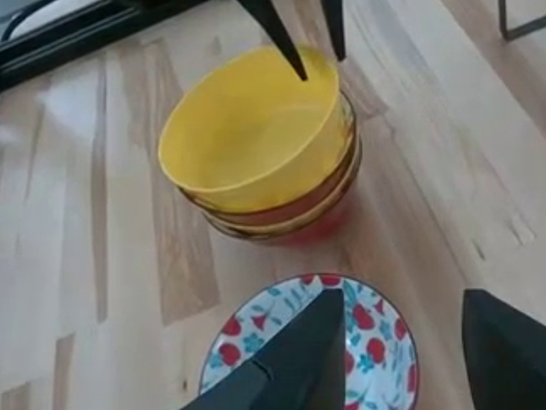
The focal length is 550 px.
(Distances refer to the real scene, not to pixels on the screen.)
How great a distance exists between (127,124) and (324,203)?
1.010ft

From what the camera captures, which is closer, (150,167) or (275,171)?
(275,171)

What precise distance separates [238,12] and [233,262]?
0.327 meters

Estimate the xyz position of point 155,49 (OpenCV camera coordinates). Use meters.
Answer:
(-0.127, -0.172, 0.638)

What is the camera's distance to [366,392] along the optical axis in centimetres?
30.7

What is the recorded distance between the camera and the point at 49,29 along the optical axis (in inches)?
28.10

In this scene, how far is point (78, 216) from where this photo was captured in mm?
516

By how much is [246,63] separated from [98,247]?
213 mm

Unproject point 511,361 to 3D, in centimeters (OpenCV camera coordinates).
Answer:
(3.5, 2.3, 7.5)

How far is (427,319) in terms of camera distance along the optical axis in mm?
332

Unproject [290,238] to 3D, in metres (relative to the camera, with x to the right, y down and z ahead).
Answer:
(0.013, 0.023, 0.372)

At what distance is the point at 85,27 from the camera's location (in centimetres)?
71.7

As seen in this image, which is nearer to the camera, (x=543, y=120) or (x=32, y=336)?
(x=543, y=120)

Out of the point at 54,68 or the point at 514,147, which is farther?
the point at 54,68

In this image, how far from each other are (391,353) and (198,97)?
20.6cm

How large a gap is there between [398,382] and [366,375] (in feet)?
0.097

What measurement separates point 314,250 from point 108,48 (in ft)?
1.366

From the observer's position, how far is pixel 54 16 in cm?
75.1

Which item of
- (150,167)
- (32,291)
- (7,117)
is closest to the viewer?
(32,291)

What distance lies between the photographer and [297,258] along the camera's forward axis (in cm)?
39.8

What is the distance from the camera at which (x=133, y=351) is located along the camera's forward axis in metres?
0.406

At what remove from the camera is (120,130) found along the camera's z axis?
22.52 inches

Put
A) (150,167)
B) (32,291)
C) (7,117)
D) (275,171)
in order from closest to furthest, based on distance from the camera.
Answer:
(275,171)
(32,291)
(150,167)
(7,117)
